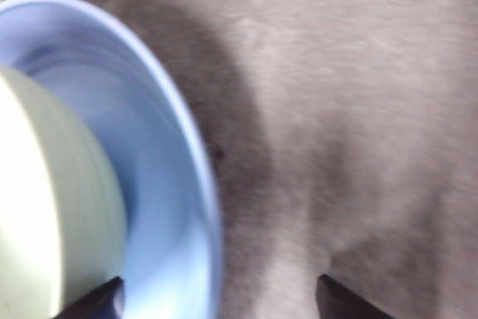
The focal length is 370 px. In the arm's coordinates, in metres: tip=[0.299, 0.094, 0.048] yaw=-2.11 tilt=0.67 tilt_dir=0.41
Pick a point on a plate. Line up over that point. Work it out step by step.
Plate: pixel (65, 43)
Going straight down, the gripper lands at: (255, 275)
Error right in the picture: about -0.084 m
Error up in the picture: about 0.098 m
Picture right, in the arm's axes = (cos(yaw), sin(yaw)) = (cos(-2.11), sin(-2.11)) = (-0.513, -0.858)
Picture up, in the arm's axes = (-sin(yaw), cos(yaw)) = (0.858, -0.513)
Move = error right * picture right + error up * picture up = -0.084 * (-0.513, -0.858) + 0.098 * (0.858, -0.513) = (0.127, 0.022) m
Target = tip + move = (0.299, 0.094) + (0.127, 0.022) = (0.426, 0.116) m
Distance to move = sqrt(0.127^2 + 0.022^2) = 0.129 m
Already lined up (within 0.02 m)? 0.129 >= 0.02, so no
